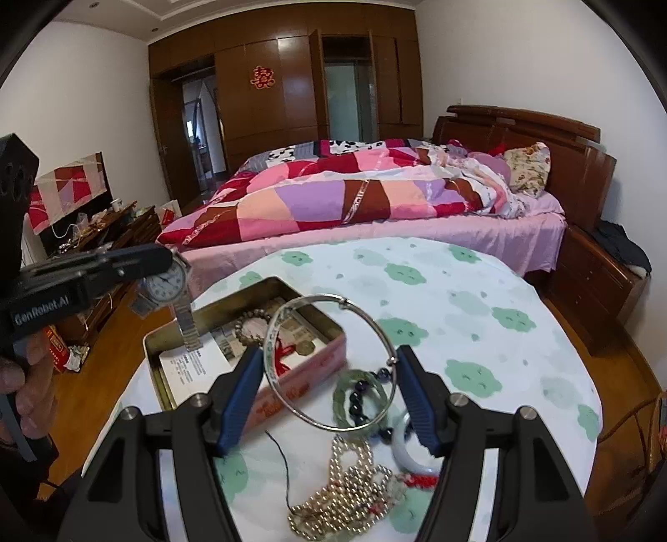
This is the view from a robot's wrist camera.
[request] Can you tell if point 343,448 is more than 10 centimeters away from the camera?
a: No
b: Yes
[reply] b
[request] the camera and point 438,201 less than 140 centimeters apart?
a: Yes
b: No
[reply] a
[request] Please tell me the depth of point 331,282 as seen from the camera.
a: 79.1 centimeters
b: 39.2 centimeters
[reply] b
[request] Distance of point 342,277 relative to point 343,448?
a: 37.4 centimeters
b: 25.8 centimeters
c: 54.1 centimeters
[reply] b
